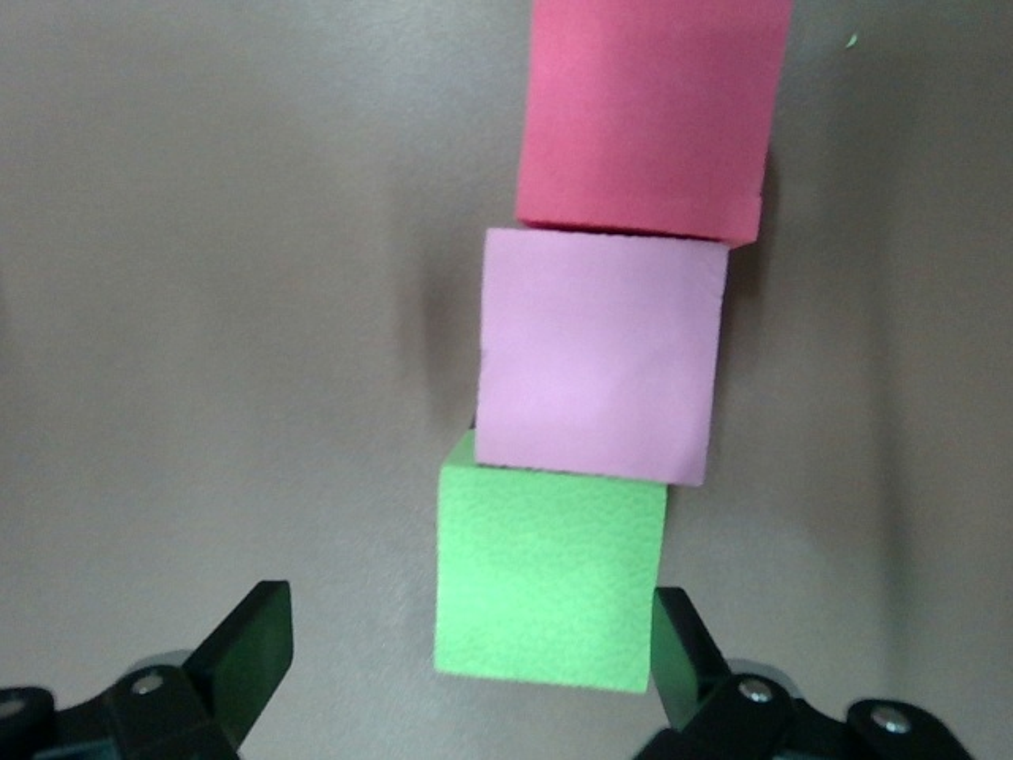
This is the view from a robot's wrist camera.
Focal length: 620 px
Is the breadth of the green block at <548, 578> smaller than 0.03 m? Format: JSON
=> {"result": false}
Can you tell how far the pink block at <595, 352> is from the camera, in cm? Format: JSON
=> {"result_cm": 15.7}
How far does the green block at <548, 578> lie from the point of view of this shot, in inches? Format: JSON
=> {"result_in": 6.5}
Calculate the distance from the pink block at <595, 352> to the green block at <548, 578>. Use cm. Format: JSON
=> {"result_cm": 6.2}
